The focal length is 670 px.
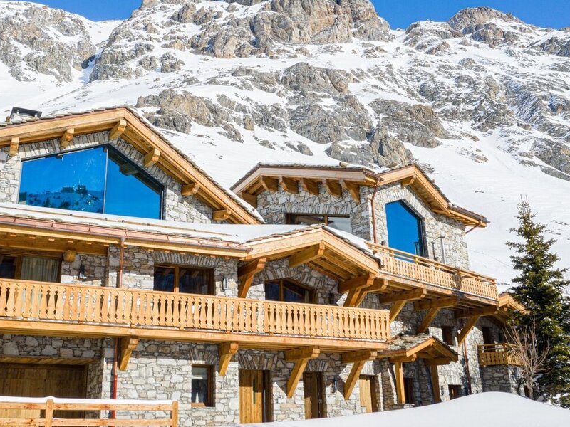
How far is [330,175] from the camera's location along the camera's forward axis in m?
23.6

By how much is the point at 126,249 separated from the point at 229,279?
2.89 metres

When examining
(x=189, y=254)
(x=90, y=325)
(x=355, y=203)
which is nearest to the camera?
(x=90, y=325)

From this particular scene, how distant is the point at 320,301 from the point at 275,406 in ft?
12.4

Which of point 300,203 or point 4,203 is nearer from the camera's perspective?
point 4,203

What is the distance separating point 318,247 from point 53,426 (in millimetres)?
8746

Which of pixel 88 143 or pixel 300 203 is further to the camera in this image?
pixel 300 203

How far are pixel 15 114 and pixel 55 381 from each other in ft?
27.7

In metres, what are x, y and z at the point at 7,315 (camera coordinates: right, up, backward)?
(-5.80, -2.14, -13.72)

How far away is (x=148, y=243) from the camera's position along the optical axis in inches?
628

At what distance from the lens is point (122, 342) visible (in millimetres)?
15541

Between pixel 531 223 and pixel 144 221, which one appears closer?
pixel 144 221

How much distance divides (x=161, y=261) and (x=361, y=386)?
791cm

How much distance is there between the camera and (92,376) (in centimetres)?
1600

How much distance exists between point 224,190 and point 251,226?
1609 millimetres

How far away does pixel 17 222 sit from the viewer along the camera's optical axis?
14.5 metres

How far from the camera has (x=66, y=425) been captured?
37.7ft

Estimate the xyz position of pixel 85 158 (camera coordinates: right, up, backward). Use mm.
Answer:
(-5626, 1562, -18688)

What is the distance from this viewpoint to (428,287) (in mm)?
22328

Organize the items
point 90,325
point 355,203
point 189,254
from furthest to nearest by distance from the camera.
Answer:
point 355,203 → point 189,254 → point 90,325

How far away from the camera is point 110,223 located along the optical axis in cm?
1614

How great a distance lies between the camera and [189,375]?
54.0 feet

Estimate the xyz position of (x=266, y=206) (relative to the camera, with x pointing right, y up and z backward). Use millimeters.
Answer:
(-710, 279, -25120)
